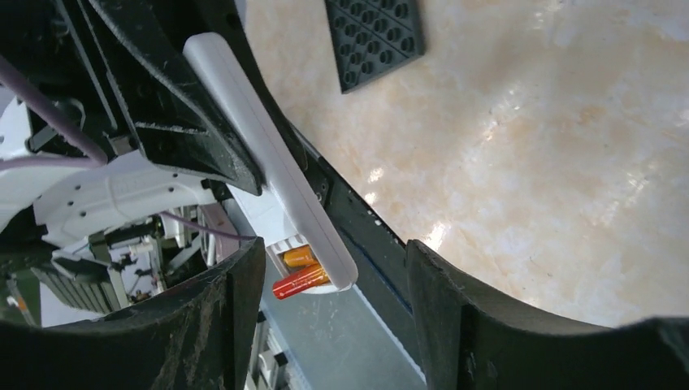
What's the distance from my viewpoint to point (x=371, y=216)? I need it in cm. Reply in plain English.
In this image, the depth of point (x=371, y=216) is roughly 44.3cm.
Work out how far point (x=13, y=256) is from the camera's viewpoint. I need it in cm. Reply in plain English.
Point (x=13, y=256) sits 37.7cm from the camera.
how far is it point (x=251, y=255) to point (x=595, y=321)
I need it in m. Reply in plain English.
A string stretched from point (x=251, y=255) to point (x=595, y=321) would measure 0.260m.
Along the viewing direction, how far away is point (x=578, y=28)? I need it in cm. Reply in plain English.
The range from the camera to point (x=578, y=28) is 22.6cm.
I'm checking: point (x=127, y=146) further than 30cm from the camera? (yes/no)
No
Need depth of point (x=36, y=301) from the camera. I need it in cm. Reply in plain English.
Relative to the camera, point (x=36, y=301) sits at a depth of 295.1cm.
